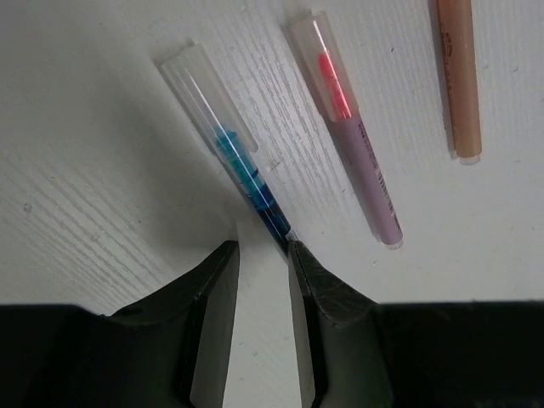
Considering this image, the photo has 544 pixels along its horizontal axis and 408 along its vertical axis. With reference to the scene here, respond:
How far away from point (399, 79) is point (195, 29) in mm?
85

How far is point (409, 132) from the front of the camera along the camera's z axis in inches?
6.09

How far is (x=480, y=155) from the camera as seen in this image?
17.7 cm

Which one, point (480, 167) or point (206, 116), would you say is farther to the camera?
point (480, 167)

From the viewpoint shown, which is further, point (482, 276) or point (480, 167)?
point (482, 276)

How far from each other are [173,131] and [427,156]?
0.121m

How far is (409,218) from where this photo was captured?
18.0 cm

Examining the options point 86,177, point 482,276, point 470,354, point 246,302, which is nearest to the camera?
point 470,354

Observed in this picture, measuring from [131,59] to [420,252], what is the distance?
176 millimetres

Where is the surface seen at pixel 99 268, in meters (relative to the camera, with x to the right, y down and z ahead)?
(-0.070, 0.024, 0.133)

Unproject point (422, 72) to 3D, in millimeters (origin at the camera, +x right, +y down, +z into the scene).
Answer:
(64, -59, 143)

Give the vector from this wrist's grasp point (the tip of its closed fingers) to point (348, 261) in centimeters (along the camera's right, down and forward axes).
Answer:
(4.5, 1.2, 2.9)

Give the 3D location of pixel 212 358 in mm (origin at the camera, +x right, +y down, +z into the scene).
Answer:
(-16, 39, 87)

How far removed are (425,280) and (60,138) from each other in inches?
8.12

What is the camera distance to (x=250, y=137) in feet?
0.426

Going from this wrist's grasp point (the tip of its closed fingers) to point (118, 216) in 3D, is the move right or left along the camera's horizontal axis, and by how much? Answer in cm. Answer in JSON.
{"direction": "left", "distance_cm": 5.3}

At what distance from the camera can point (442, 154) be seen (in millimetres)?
168

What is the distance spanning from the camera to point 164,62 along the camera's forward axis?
10.9cm

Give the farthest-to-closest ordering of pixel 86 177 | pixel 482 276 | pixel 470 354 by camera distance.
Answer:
1. pixel 482 276
2. pixel 86 177
3. pixel 470 354

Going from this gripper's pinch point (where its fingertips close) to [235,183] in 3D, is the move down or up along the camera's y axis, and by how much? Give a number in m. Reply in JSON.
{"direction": "up", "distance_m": 0.027}

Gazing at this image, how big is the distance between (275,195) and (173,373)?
0.309ft

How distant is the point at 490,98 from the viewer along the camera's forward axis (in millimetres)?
162

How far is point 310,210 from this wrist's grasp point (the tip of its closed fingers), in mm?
28

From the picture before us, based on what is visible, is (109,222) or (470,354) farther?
(109,222)

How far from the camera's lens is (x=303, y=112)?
13.3 centimetres

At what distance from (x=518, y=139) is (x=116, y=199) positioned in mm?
206

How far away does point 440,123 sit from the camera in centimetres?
15.9
